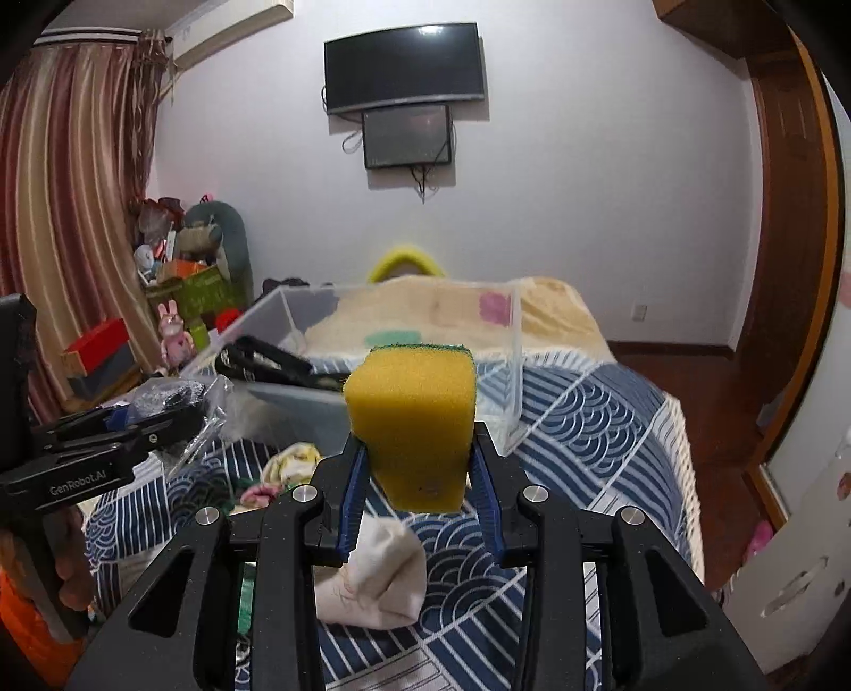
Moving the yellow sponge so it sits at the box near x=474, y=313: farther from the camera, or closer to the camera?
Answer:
farther
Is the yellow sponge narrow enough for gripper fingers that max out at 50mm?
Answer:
yes
